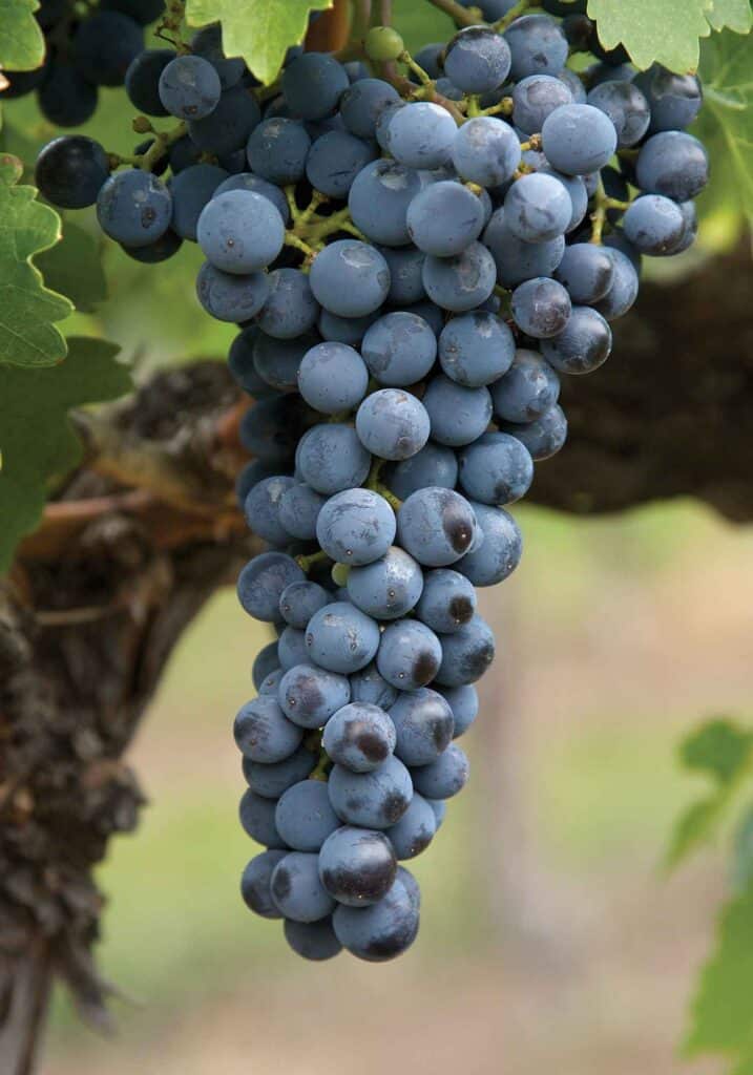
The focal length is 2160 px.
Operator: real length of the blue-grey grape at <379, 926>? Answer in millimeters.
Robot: 13
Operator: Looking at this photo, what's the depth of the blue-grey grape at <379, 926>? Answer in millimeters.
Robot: 334
